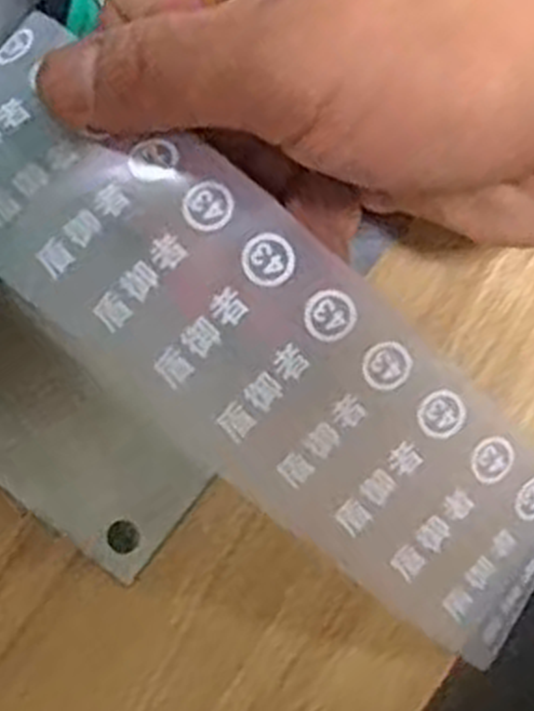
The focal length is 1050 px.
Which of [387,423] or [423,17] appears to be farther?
[387,423]

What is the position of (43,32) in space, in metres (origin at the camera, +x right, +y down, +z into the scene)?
(-0.048, -0.069, 0.227)

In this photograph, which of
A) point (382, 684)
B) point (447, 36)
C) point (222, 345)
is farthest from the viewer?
point (382, 684)

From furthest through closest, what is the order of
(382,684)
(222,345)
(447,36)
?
(382,684), (222,345), (447,36)

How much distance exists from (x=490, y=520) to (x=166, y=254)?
8.8 centimetres

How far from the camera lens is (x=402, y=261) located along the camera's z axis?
0.245m

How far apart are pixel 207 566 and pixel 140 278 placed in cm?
6.8

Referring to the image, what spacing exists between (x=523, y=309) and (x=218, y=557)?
90 mm

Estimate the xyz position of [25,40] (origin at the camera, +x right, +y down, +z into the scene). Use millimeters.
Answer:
(-52, -68, 228)

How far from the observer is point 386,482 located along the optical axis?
0.212 metres

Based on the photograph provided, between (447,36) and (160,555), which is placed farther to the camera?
(160,555)

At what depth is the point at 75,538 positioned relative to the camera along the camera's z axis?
9.08 inches

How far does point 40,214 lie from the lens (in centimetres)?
20.7

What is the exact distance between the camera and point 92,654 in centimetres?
22.6

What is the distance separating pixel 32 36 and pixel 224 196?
6.3 cm

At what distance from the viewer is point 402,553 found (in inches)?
8.54

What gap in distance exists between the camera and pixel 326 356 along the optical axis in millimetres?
203

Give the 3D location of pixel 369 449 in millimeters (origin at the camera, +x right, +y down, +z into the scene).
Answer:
(21, 19, 210)

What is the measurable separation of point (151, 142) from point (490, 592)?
119 millimetres

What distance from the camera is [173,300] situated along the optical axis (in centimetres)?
20.1

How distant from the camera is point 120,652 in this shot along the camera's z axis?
0.225m

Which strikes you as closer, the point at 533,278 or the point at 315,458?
the point at 315,458

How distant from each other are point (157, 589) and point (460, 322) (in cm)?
9.1
